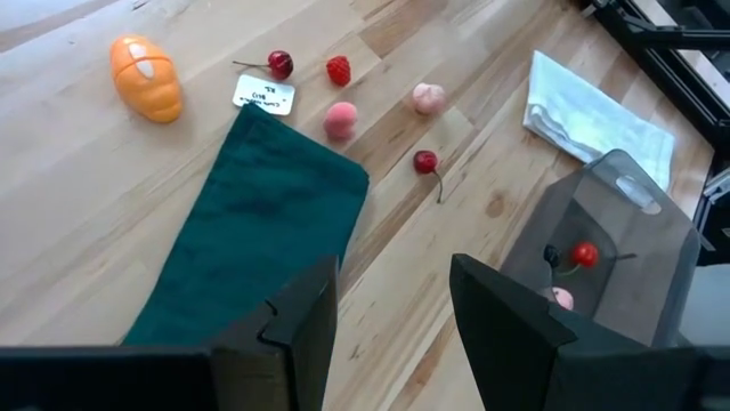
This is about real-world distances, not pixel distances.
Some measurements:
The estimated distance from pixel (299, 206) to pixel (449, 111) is 0.21 m.
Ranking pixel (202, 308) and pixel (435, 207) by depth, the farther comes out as pixel (435, 207).
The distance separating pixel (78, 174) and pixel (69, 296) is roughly 0.09 m.
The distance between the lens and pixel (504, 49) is 0.48 m.
